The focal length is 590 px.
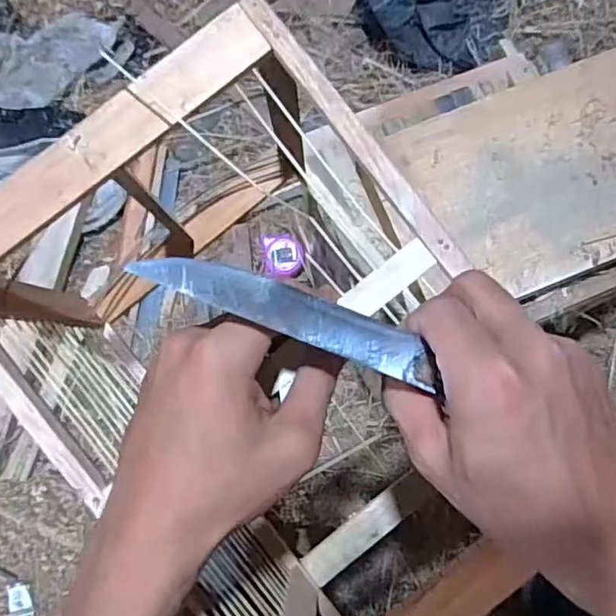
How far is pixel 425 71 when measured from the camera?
881mm

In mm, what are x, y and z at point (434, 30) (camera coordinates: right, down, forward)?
(186, -405, 885)

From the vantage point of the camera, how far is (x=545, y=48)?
873 millimetres

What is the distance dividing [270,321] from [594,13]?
2.912 ft

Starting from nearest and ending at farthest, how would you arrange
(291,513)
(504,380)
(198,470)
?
(504,380), (198,470), (291,513)

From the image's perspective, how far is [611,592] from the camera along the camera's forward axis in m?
0.215

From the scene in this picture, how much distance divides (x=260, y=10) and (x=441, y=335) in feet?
0.601

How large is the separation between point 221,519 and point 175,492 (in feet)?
0.070

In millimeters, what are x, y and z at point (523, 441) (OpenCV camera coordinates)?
(77, 48, 206)

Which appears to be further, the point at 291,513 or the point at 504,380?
the point at 291,513

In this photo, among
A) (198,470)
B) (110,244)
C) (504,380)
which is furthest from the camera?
(110,244)

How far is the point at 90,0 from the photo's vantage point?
36.88 inches

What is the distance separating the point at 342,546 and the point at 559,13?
2.710ft

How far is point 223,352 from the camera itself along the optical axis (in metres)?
0.233

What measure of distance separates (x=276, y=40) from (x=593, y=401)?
219 millimetres

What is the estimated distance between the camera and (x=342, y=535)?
48.1 cm

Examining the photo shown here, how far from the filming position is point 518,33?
2.920 feet

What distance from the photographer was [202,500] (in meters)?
0.227

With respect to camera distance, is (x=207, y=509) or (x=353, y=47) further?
(x=353, y=47)

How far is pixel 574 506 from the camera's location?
20.9cm

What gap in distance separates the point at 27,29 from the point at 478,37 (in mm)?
652

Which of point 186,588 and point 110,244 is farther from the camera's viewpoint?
point 110,244

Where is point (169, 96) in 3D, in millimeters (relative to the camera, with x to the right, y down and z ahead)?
(-66, -101, 294)
